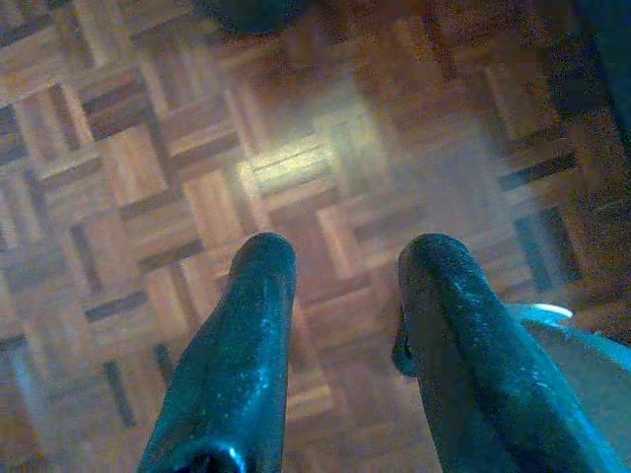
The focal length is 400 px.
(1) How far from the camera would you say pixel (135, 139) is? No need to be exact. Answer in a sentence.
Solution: It's 27 in away.
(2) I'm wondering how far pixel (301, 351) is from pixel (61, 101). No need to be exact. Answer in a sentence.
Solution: They're about 24 in apart.
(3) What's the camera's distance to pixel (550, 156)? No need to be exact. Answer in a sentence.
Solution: That's 25 in.
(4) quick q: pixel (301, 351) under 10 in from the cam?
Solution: No
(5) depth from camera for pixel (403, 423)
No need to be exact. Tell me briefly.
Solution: 26 in.
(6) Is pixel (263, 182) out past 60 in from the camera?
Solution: No
